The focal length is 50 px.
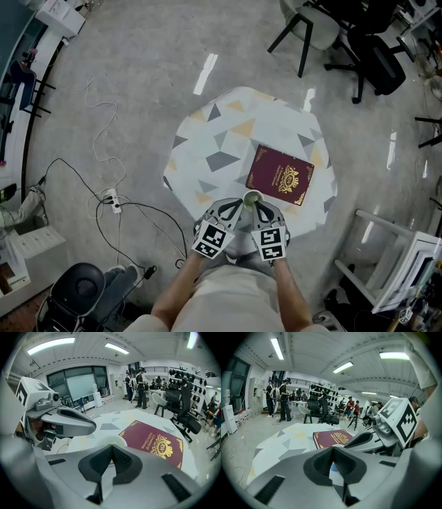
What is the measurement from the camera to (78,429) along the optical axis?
0.286 feet

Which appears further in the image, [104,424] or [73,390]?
[73,390]

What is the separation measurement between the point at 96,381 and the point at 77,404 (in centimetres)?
181.9

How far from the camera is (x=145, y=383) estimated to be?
54.91 inches

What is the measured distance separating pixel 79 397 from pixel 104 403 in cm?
153.5

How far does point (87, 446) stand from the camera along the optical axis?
21.6cm

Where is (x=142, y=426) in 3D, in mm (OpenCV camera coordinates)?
(133, 24, 195)

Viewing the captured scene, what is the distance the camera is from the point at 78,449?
0.20 meters

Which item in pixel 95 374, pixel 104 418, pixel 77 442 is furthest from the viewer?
pixel 95 374

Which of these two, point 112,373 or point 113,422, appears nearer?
point 113,422

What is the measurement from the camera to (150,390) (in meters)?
1.75

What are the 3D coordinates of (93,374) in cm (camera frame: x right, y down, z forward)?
(-105.8, -277.1, 250.0)

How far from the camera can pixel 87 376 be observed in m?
2.36

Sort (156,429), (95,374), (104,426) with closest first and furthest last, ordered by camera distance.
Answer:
(156,429), (104,426), (95,374)

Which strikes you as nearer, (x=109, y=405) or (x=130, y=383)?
(x=130, y=383)

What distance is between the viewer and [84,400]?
111.50 inches

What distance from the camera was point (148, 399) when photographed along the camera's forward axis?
257.5 cm

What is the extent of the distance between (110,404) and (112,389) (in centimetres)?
119.6

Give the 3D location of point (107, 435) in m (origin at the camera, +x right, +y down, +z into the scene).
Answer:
(-0.016, 0.074, 0.252)

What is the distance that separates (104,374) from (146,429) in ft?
13.69

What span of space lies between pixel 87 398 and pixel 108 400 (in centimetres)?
136.4

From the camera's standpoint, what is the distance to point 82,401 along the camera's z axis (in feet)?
6.90

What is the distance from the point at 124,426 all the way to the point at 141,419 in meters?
0.13
